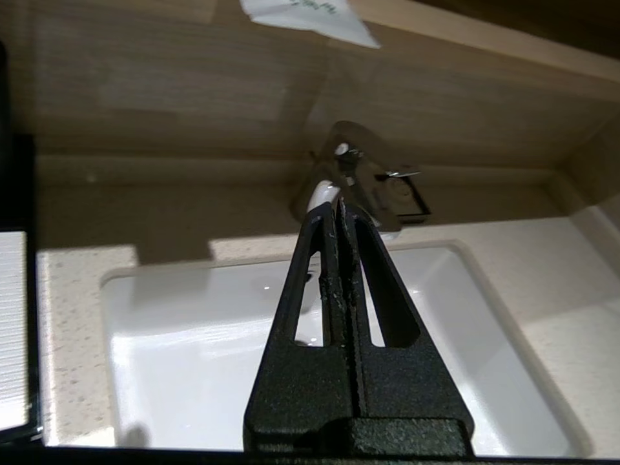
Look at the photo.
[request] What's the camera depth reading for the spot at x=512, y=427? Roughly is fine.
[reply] The image puts the spot at x=512, y=427 at a depth of 56cm.
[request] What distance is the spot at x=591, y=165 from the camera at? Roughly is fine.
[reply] The distance from the camera to the spot at x=591, y=165 is 78cm.
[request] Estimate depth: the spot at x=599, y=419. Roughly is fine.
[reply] Judging by eye, the spot at x=599, y=419 is 52cm from the camera.
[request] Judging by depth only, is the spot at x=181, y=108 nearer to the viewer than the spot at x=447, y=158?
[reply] yes
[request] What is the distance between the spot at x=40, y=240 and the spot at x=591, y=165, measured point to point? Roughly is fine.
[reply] The Euclidean distance from the spot at x=40, y=240 to the spot at x=591, y=165 measures 87cm.
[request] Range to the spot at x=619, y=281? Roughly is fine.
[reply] The depth of the spot at x=619, y=281 is 73cm.
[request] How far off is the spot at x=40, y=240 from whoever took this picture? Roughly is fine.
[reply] The spot at x=40, y=240 sits 39cm from the camera.
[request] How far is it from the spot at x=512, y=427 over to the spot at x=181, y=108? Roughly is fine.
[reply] The estimated distance from the spot at x=181, y=108 to the spot at x=512, y=427 is 57cm.
